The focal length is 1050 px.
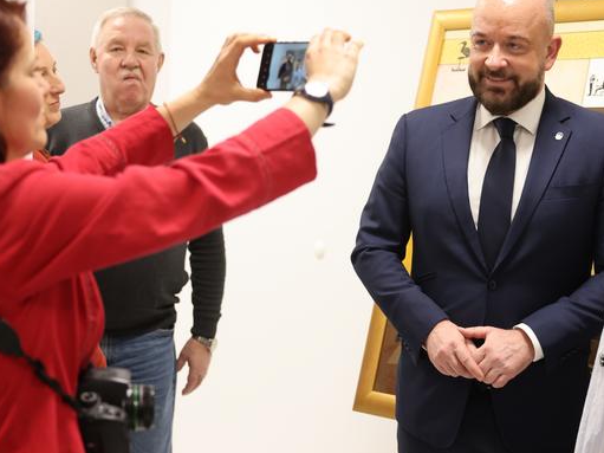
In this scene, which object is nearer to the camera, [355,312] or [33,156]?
[33,156]

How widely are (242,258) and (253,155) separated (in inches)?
131

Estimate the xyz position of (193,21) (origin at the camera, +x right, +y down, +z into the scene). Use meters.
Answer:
(-0.50, -0.95, 4.89)

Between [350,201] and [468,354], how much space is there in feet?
6.47

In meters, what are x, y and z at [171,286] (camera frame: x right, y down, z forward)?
(-0.37, 0.17, 3.02)

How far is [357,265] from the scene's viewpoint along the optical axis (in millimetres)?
2642

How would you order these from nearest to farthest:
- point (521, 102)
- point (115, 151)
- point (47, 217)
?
point (47, 217)
point (115, 151)
point (521, 102)

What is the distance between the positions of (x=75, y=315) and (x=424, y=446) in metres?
1.29

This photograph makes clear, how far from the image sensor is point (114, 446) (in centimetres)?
152

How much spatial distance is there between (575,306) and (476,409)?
0.34 m

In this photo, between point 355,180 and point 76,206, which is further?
point 355,180

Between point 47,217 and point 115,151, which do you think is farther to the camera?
point 115,151

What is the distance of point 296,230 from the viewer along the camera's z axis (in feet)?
14.7

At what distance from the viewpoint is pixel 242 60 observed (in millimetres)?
4141

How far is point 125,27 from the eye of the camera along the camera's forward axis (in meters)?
3.15

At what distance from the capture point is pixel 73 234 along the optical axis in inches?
52.6

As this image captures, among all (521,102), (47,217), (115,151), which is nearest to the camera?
(47,217)

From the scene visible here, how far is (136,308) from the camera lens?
115 inches

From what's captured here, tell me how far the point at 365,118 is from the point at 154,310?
1.52 metres

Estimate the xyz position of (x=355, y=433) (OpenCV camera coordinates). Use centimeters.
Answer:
(21, 83, 421)

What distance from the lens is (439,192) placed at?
252cm

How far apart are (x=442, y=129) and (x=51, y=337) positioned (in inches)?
55.8

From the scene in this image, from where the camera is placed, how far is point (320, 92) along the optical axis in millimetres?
1499
